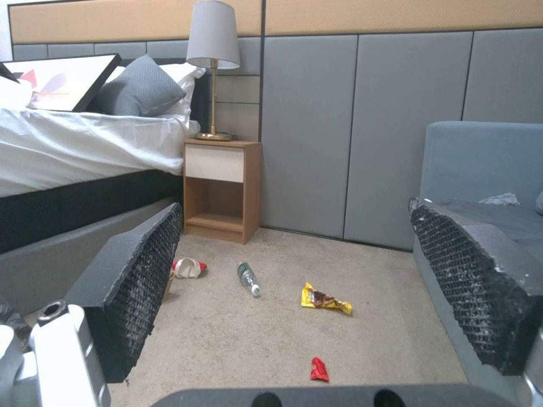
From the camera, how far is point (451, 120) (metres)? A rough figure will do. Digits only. 1.41
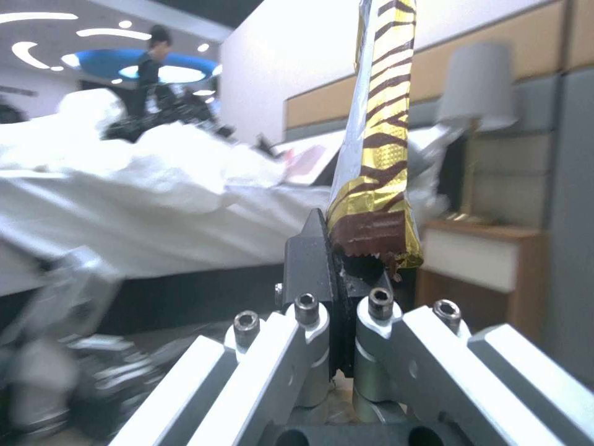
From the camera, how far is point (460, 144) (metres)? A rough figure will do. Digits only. 1.49
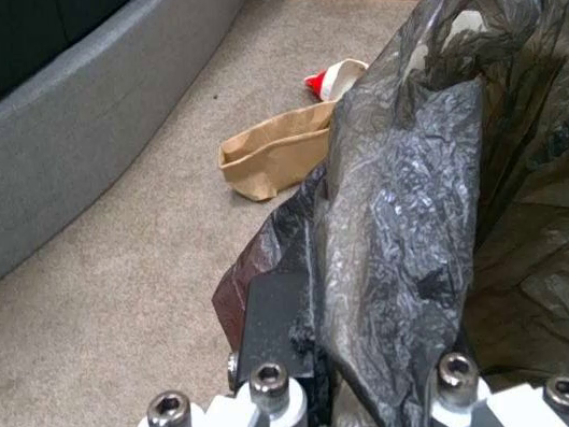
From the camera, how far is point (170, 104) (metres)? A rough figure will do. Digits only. 0.96
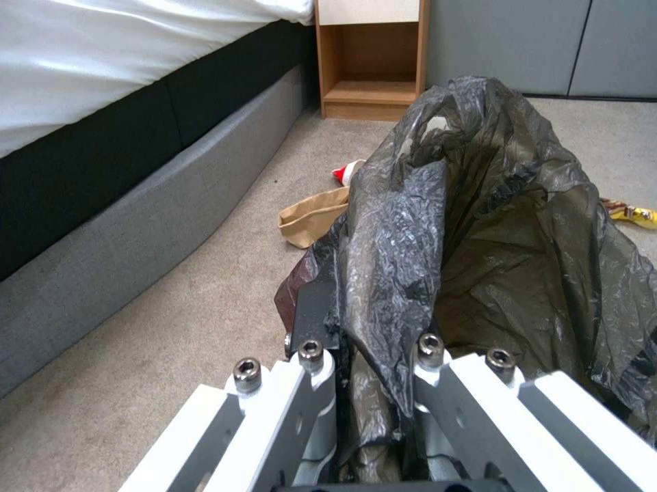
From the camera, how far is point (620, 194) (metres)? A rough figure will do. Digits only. 0.83
